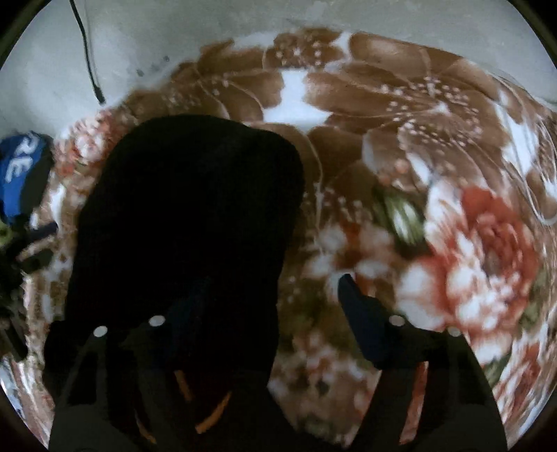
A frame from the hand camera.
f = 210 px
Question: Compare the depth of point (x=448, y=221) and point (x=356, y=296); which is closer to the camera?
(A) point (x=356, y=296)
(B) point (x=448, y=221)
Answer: (A)

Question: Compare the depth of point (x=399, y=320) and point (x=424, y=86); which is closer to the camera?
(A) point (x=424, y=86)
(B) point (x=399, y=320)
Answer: (B)

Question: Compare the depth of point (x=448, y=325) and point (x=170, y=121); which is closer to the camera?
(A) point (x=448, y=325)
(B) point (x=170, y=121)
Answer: (A)

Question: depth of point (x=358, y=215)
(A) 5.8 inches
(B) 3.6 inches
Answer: (A)

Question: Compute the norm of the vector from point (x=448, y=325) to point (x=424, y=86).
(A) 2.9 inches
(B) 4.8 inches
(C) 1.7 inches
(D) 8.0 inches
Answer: (D)

